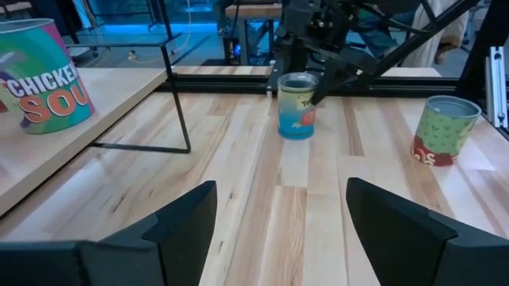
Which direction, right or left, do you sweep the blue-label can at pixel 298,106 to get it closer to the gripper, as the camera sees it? left
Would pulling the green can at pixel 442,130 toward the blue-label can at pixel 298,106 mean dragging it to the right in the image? no
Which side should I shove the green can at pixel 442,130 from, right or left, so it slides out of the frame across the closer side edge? left
